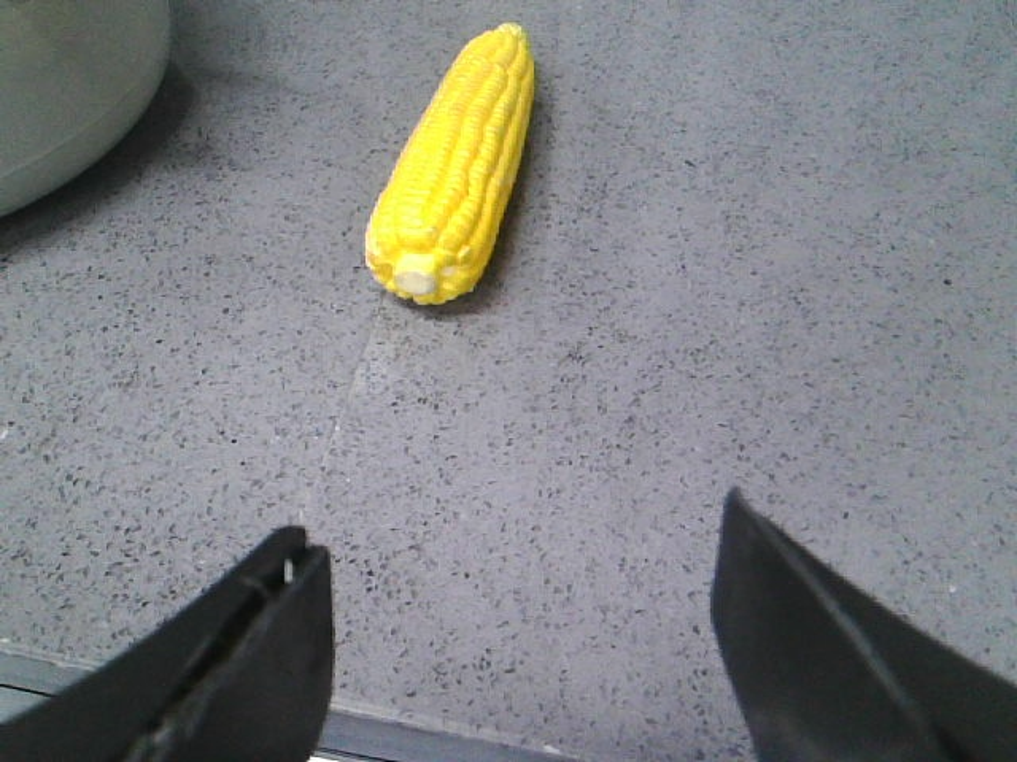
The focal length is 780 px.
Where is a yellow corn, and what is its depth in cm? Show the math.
Position in the image: (436, 218)
Endpoints: (407, 143), (514, 179)
Size in the image = sqrt((514 - 407)^2 + (179 - 143)^2) = 113 px
Actual size ≈ 4.7 cm
Depth = focal length * actual size / size in the image = 780 * 4.7 / 113 = 32.4 cm
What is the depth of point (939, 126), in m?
0.411
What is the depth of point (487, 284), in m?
0.339
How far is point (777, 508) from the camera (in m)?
0.279
